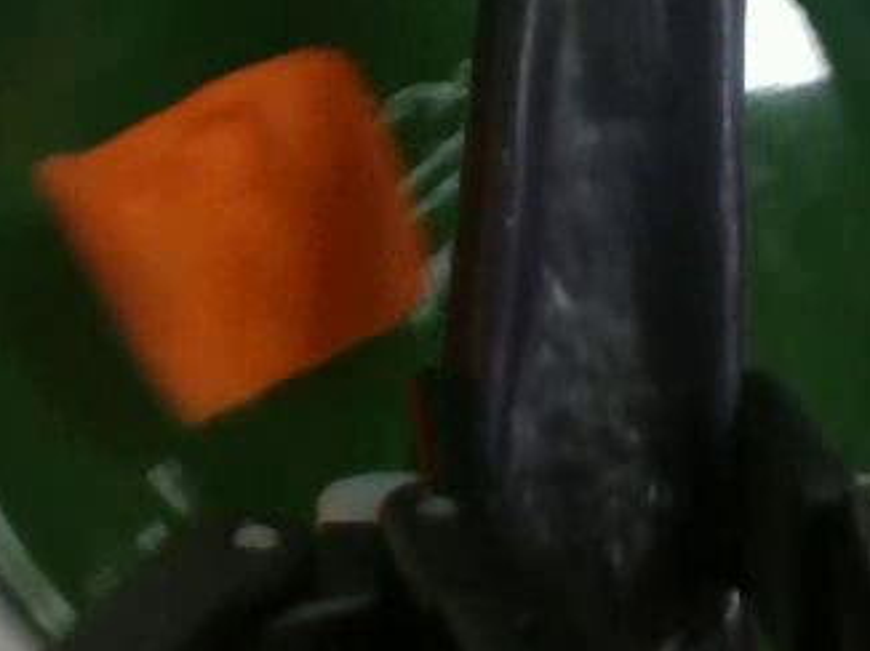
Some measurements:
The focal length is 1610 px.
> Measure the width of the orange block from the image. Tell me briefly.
The orange block is roughly 2 inches across.
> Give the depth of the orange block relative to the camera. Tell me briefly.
Relative to the camera, the orange block sits at a depth of 10 inches.
